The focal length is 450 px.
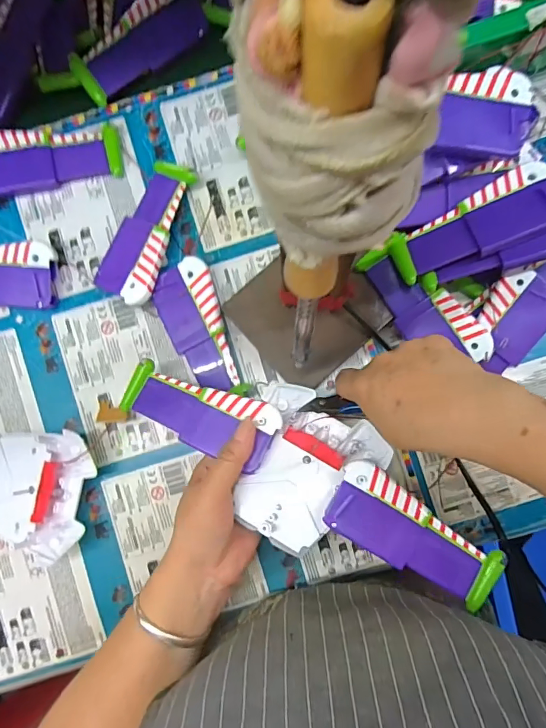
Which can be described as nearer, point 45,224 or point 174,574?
point 174,574

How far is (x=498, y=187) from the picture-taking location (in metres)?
0.333

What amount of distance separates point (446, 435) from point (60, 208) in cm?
36.6

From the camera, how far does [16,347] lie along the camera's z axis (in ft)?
1.303

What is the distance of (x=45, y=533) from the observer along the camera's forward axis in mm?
354

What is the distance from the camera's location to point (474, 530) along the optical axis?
351 mm

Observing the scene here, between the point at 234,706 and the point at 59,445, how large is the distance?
24.4 centimetres

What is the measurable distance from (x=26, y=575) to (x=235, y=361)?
253mm

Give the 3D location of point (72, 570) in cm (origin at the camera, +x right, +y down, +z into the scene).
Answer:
(-16.8, 17.5, 36.8)

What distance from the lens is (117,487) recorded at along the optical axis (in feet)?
1.235

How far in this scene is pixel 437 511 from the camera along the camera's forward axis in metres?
0.356

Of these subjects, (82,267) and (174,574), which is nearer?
(174,574)

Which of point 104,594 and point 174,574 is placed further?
point 104,594

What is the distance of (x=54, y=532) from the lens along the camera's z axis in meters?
0.353

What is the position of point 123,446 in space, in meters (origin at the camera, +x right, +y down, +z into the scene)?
(-0.127, 0.072, 0.381)

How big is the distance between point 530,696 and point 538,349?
10.32 inches

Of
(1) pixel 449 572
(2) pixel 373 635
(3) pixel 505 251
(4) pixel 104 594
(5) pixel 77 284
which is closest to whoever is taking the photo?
(2) pixel 373 635

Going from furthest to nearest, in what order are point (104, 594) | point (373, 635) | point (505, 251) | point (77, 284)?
point (77, 284), point (104, 594), point (505, 251), point (373, 635)

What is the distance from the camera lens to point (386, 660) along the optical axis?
0.226 m

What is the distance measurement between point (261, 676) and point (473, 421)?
0.605ft

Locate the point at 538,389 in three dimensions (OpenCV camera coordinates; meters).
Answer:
(0.222, 0.022, 0.367)

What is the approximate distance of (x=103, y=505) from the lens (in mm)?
376

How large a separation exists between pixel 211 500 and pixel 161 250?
8.05 inches
